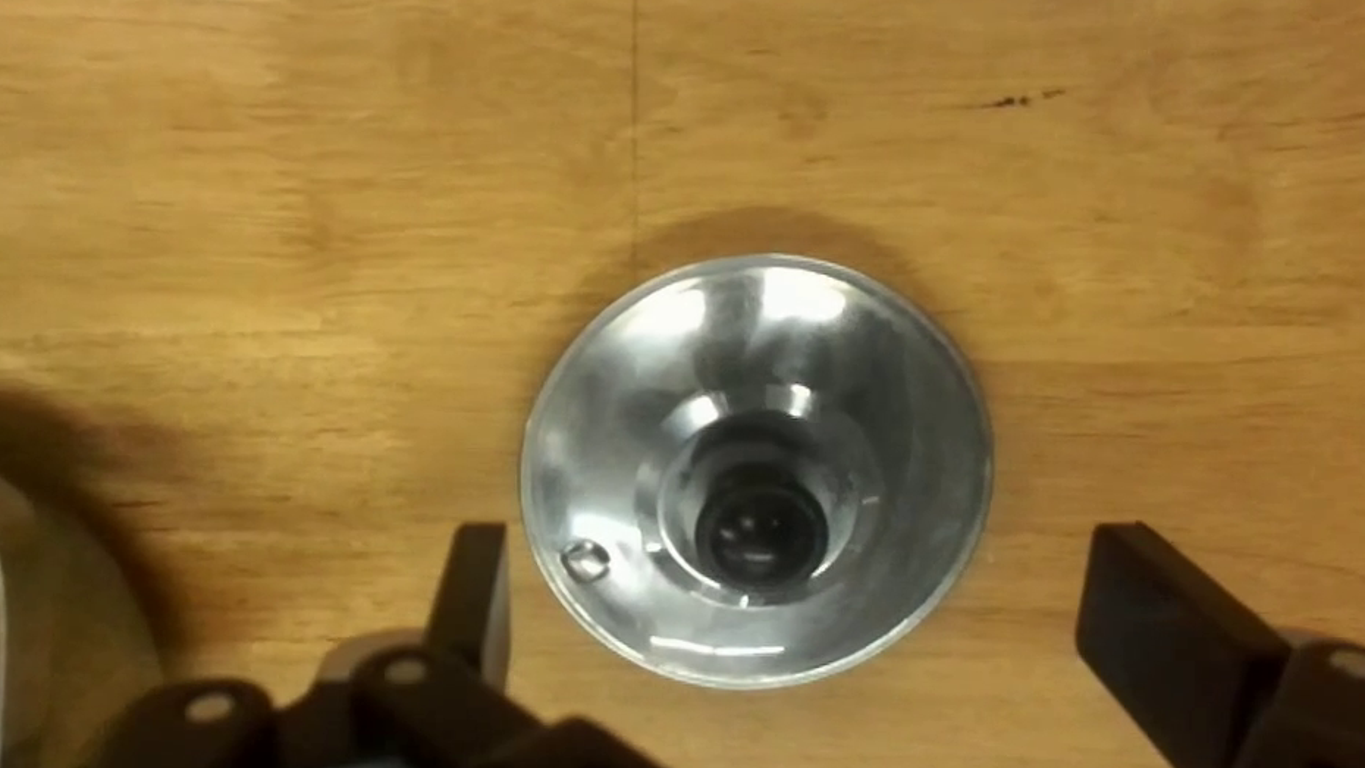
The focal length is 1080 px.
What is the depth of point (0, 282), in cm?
21.8
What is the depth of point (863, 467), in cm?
21.7
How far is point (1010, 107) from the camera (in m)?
0.201
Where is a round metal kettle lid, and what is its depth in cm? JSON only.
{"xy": [761, 435], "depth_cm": 21.4}
